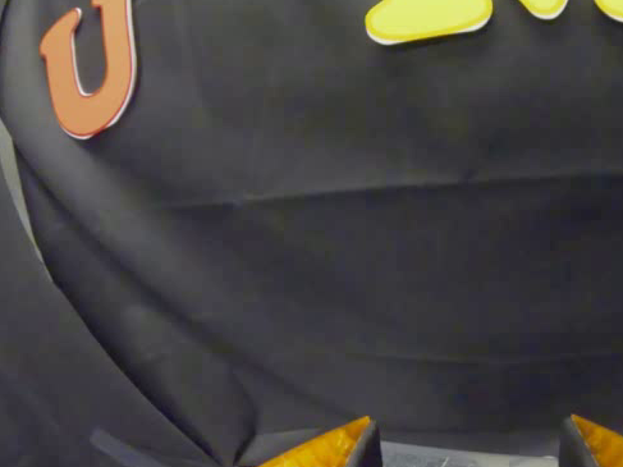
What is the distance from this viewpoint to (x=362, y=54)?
1.226 feet

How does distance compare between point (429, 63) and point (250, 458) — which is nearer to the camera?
point (429, 63)

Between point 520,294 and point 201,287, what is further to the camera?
point 201,287

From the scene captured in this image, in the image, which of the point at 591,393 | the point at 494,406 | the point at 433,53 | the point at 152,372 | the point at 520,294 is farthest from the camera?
the point at 152,372

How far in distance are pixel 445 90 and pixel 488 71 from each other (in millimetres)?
46

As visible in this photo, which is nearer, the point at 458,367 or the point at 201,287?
the point at 458,367

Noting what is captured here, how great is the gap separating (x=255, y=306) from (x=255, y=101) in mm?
383

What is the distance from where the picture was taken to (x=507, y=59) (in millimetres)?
316

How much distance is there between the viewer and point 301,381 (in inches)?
31.37

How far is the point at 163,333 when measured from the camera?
858 mm

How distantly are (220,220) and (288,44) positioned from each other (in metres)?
0.29

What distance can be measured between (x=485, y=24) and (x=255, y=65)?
0.819ft

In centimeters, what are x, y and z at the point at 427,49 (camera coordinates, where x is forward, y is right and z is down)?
(34.3, 9.1, -20.1)

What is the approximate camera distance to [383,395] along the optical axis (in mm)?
727

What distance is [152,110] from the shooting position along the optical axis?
0.53m

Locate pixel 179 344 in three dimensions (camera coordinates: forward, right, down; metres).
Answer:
(0.880, -0.322, 0.268)

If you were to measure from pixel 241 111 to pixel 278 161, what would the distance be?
0.280 ft

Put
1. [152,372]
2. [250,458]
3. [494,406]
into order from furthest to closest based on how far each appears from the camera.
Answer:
1. [250,458]
2. [152,372]
3. [494,406]

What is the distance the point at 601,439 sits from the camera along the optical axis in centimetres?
9.6

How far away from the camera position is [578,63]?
0.937 feet

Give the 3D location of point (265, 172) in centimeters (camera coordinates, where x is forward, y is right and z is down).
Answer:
(50.6, -6.1, -8.5)

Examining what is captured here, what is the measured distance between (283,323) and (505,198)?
441 mm

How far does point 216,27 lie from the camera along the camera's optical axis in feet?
1.40
